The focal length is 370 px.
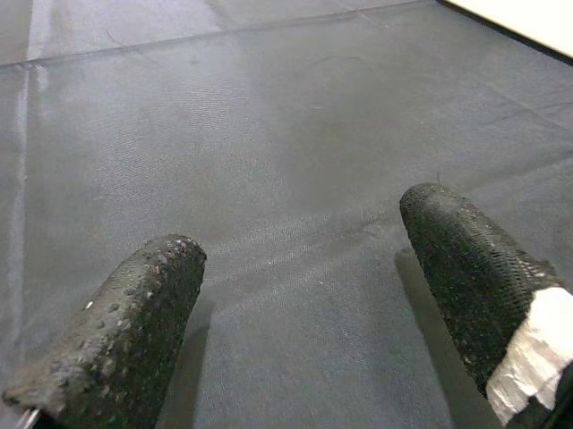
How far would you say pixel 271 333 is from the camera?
0.112m

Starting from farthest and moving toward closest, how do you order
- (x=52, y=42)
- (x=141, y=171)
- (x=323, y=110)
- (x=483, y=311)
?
(x=52, y=42), (x=323, y=110), (x=141, y=171), (x=483, y=311)

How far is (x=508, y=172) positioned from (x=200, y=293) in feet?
0.494

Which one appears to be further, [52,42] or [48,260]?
[52,42]

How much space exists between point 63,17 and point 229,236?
27.2 centimetres

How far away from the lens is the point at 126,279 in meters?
0.071

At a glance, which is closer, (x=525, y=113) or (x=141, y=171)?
(x=141, y=171)

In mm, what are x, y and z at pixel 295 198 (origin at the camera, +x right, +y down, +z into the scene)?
(3, -7, 155)

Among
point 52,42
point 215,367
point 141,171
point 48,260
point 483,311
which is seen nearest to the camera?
point 483,311

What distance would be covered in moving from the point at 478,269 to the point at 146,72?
23.0 centimetres

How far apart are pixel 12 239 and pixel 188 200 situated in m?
0.067

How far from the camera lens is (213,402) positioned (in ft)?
0.321

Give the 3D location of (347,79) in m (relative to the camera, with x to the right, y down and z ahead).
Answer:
(0.037, -0.086, 0.231)

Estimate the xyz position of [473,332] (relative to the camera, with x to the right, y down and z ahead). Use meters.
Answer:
(0.036, 0.024, 0.071)

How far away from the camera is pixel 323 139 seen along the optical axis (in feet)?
0.610

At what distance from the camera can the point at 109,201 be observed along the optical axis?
15.2cm

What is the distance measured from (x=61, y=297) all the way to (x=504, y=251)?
0.431 ft

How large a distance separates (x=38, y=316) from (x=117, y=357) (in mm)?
78

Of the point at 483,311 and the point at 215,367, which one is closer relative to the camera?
the point at 483,311

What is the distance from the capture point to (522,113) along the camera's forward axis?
0.681 ft

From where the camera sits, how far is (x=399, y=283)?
0.409 ft

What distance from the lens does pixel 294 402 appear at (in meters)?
0.098

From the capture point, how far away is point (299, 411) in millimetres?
96
